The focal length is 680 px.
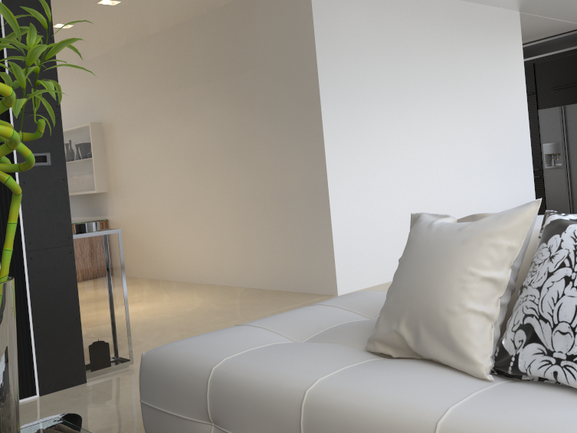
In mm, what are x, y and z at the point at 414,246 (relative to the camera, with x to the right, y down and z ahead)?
(421, 99, 2300)

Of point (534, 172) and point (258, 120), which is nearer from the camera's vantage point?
point (258, 120)

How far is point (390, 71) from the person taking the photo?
22.1ft

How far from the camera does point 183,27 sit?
734cm

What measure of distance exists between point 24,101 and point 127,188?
7326mm

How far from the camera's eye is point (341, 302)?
10.6 feet

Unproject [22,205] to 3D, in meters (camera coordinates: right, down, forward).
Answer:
(-1.48, -0.06, 3.72)

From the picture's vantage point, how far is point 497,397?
1799 millimetres

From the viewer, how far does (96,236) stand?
409 centimetres

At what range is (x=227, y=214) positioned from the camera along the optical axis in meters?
7.12

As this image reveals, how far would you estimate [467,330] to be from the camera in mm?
2009

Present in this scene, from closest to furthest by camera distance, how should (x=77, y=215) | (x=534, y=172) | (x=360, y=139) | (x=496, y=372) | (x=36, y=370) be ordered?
(x=496, y=372) → (x=36, y=370) → (x=360, y=139) → (x=77, y=215) → (x=534, y=172)

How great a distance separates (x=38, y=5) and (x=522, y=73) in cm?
652

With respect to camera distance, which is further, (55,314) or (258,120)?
(258,120)

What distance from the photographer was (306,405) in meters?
2.04

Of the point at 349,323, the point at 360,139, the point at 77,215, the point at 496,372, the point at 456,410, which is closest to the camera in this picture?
the point at 456,410

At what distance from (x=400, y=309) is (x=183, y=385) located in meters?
0.84

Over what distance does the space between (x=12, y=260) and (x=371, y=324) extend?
210 centimetres

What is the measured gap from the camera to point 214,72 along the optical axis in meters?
7.03

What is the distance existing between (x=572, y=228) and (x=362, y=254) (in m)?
4.40

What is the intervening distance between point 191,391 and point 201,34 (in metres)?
5.38

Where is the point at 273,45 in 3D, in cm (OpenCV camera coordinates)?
(-15, -162, 637)

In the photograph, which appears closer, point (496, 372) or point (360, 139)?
point (496, 372)
